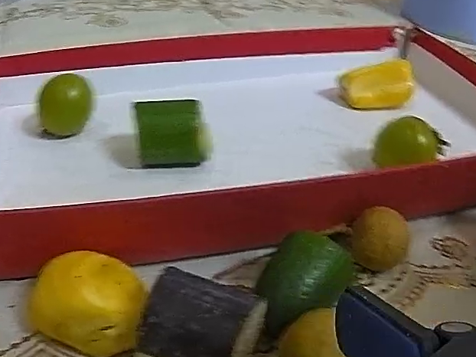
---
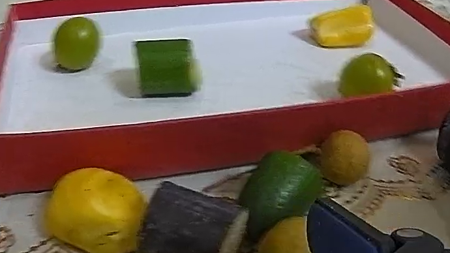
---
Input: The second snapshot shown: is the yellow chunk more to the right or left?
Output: left
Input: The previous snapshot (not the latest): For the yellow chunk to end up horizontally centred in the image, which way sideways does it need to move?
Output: right
